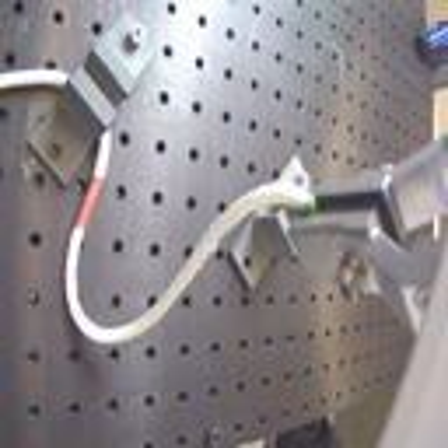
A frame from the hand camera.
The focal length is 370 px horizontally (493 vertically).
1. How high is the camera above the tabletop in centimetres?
20.9
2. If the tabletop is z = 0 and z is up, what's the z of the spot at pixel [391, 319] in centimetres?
0.0
